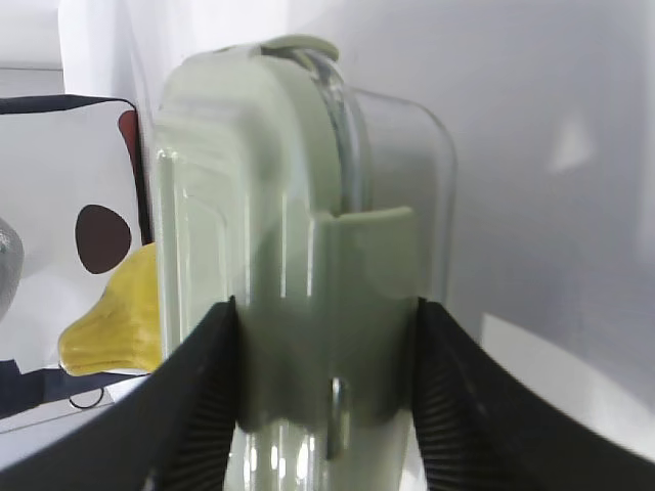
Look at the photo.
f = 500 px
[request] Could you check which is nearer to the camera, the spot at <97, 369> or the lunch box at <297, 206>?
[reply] The lunch box at <297, 206>
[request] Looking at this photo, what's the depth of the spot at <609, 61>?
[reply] 0.093 m
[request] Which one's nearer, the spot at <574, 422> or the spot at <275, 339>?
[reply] The spot at <574, 422>
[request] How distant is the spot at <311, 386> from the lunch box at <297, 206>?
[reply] 0.034 m
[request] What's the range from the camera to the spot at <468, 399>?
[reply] 0.077 m
